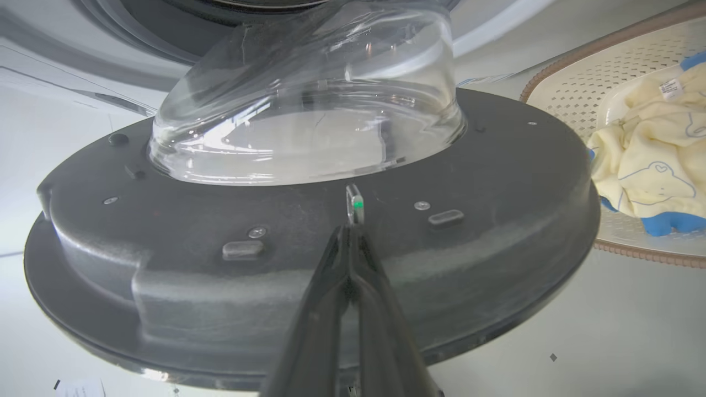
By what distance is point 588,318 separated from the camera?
1.541 ft

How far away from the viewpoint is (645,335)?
0.40 metres

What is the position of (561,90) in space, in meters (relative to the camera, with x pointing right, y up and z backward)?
(0.294, 0.153, -0.382)

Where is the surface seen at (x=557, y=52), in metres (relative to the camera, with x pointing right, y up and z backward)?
(0.323, 0.232, -0.425)

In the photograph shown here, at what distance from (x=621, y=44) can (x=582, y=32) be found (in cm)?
6.8

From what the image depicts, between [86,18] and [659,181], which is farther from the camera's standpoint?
[659,181]

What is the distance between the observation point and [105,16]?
169mm

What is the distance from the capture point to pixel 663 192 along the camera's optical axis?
10.93 inches

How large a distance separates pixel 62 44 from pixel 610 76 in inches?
22.42

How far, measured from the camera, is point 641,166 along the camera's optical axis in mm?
291

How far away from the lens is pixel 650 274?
0.39m

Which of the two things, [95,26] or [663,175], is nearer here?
[95,26]

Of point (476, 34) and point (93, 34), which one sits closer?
point (93, 34)

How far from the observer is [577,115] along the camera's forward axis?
1.289ft

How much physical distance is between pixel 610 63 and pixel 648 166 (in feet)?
0.47

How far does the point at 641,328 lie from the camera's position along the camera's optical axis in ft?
1.31

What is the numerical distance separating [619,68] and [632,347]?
1.374 ft
